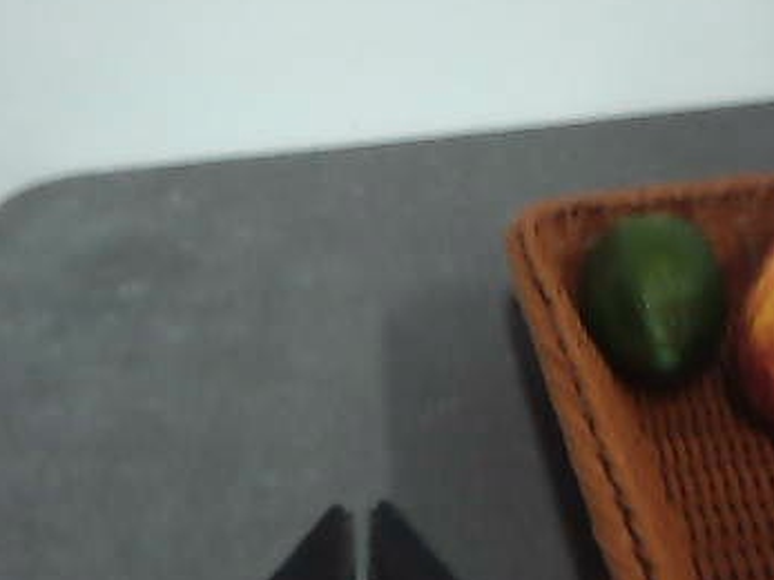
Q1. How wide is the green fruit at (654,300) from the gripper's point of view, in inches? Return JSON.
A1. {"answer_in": 2.0}

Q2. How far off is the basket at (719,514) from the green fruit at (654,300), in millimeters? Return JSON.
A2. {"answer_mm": 82}

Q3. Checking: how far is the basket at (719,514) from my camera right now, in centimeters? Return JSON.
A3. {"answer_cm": 33.8}

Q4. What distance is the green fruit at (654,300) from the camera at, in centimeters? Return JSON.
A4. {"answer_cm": 37.8}

